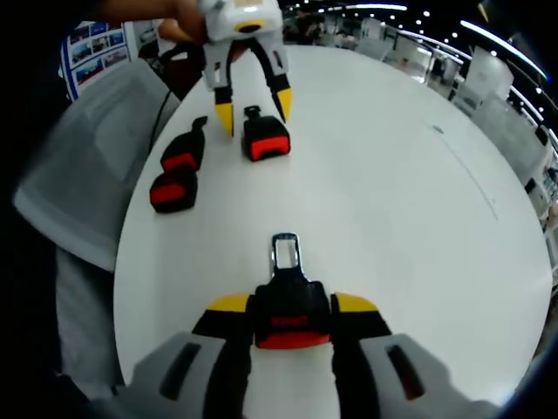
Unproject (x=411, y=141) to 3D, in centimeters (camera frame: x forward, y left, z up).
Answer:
(25.0, -22.3, 12.8)

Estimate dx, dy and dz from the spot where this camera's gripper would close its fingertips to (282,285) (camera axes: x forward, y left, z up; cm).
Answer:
(-1.0, 0.5, 1.5)

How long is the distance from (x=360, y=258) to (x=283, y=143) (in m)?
0.15

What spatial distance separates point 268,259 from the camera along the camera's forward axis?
150 mm

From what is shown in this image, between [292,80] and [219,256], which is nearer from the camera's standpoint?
[219,256]

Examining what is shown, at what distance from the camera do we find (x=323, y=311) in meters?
0.10

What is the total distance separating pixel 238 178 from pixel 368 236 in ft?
0.49

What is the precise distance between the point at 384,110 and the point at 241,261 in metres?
0.40

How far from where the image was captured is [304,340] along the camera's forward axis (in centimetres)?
9.6

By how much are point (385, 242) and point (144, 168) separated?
33.9 cm

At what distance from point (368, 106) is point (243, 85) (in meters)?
0.32

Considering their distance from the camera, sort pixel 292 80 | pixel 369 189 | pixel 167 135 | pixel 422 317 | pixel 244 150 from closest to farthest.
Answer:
pixel 422 317 < pixel 369 189 < pixel 244 150 < pixel 167 135 < pixel 292 80

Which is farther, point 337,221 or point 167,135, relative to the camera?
point 167,135

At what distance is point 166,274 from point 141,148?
0.877ft

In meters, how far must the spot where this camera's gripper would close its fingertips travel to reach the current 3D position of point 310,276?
0.03

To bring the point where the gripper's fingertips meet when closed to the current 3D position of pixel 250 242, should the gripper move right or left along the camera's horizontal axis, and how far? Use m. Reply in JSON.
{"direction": "left", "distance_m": 0.034}

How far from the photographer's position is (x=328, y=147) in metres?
0.23

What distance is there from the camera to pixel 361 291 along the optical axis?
0.13 m

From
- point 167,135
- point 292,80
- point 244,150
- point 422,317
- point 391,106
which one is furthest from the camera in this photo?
point 292,80

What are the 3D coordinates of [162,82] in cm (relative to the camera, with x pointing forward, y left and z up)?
(30.5, 31.7, 34.2)

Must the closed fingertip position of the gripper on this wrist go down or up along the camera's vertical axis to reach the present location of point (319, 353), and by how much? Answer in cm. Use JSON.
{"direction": "down", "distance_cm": 4.2}

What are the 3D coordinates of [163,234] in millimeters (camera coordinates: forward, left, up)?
(163, 127, -21)

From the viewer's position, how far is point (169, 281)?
5.39 inches

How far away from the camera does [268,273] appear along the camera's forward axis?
144 mm

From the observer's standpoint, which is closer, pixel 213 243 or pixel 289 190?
pixel 213 243

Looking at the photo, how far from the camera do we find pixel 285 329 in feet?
0.32

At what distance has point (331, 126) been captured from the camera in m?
0.26
